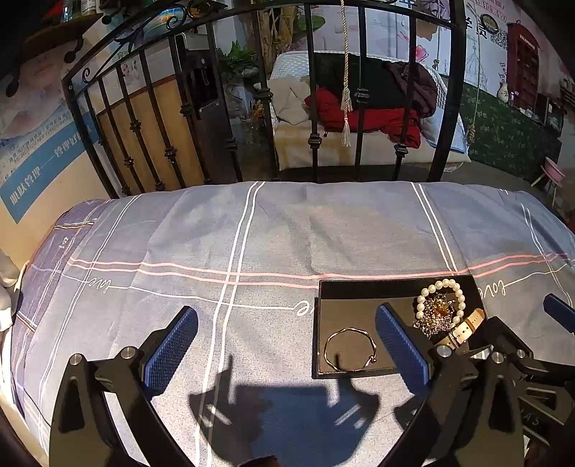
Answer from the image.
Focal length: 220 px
Operator: Of the point at <415, 106> and the point at <151, 132>, which has the smaller depth?
Robot: The point at <151, 132>
Operator: Estimate how far from the lens the black iron bed rail at pixel <313, 137> is.
Robot: About 49.7 centimeters
Operator: the depth at the point at <300, 424>?
Robot: About 15.4 centimeters
Operator: Tell me which of the point at <393, 104> and the point at <202, 197> is more distant from the lens.
Robot: The point at <393, 104>
